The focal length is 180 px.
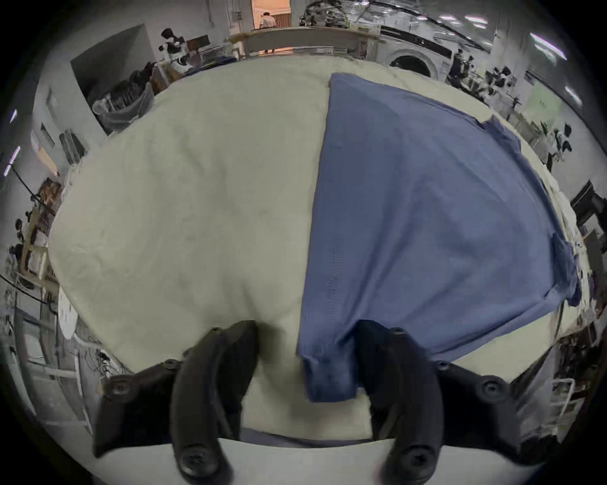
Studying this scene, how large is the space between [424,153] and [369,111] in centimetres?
9.9

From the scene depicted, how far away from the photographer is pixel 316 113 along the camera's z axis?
19.7 centimetres

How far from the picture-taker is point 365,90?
23.5 centimetres

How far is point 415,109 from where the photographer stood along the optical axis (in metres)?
0.221

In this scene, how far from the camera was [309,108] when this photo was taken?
0.665 ft

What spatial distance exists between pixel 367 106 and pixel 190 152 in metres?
0.257

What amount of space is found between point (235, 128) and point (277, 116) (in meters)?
0.056

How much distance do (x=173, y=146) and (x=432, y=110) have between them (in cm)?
45.2

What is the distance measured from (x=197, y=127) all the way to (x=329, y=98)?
20.1 centimetres

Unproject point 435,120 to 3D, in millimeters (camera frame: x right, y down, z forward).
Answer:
(237, -221, 215)

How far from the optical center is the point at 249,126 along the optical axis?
7.33 inches

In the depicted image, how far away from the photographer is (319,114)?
197 mm

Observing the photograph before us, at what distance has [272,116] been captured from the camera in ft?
0.638

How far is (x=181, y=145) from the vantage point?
0.590ft

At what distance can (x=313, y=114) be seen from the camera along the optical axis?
0.196 meters

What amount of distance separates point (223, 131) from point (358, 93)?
0.743ft

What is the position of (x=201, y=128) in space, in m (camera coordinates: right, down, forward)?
(-0.143, -0.161, 0.192)

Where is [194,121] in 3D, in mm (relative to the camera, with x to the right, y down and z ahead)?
(-167, -188, 202)
